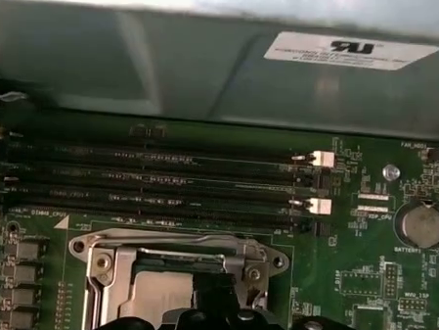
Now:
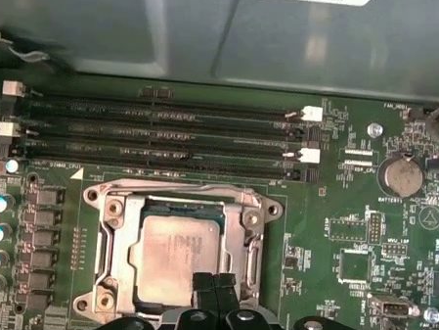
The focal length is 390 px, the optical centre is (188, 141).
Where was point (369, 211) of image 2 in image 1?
[384, 262]
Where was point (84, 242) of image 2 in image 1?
[70, 298]
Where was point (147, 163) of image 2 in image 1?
[139, 210]
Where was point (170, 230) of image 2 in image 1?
[165, 287]
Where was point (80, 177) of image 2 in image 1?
[65, 226]
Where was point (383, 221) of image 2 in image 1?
[400, 274]
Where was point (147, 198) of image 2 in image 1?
[139, 250]
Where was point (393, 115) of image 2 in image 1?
[411, 155]
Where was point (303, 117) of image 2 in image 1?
[312, 162]
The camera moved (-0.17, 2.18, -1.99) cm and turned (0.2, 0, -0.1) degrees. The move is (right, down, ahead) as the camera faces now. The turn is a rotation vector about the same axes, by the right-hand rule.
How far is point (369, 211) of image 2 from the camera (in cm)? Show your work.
Same point in image 1: (384, 262)
Lens distortion: small
Without the rotation = (384, 262) rotated by (-0.2, 0, 0.1) degrees = (384, 264)
Disparity in y = 264 - 211 = 53 px
Pixels from centre = 264 - 141 = 123 px
Depth = (focal length * move down - pixels from centre * move ahead) / disparity = (390 * 2.18 - 123 * (-1.99)) / 53 = (850.2 - (-244.77)) / 53 = 1094.97 / 53 = 20.7 cm
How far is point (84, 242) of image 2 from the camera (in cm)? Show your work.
Same point in image 1: (70, 298)
Lens distortion: small
Without the rotation = (70, 298) rotated by (-0.2, 0, 0.1) degrees = (70, 299)
Disparity in y = 299 - 242 = 57 px
Pixels from centre = 299 - 141 = 158 px
Depth = (focal length * move down - pixels from centre * move ahead) / disparity = (390 * 2.18 - 158 * (-1.99)) / 57 = (850.2 - (-314.42)) / 57 = 1164.62 / 57 = 20.4 cm
